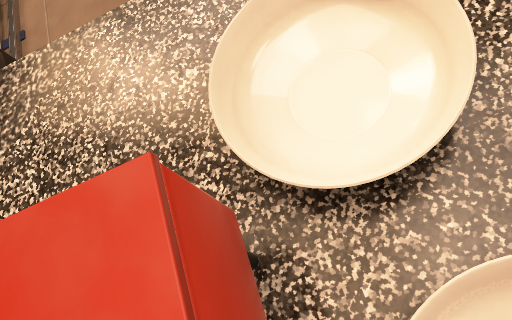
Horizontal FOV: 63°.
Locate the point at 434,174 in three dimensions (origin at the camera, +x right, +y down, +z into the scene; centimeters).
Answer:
(17.7, 1.4, 41.3)

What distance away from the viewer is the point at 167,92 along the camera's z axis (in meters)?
0.55

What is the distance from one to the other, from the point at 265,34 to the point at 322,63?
7.6 cm

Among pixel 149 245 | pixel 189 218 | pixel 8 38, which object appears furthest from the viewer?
pixel 8 38

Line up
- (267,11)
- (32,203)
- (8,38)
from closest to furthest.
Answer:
(267,11)
(32,203)
(8,38)

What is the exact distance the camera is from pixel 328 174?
1.378 ft

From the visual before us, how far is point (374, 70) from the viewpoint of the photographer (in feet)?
1.52

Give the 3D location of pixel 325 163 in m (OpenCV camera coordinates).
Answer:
(0.072, 0.004, 0.432)

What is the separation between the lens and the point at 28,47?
212.7 centimetres

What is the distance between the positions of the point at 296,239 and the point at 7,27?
2403 mm

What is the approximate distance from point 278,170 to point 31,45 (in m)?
2.15

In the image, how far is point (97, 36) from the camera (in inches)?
24.90

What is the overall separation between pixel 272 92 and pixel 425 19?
179mm

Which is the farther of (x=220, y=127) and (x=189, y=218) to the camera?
(x=220, y=127)

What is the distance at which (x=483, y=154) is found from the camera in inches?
15.96

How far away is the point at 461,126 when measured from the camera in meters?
0.42

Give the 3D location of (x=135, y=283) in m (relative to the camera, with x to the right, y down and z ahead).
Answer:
(-0.063, 0.064, 0.218)

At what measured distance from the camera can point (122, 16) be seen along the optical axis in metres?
0.63

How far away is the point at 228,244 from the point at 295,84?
9.60 inches

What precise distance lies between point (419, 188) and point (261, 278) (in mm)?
183

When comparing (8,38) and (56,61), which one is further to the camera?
(8,38)

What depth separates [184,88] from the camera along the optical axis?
1.794 feet
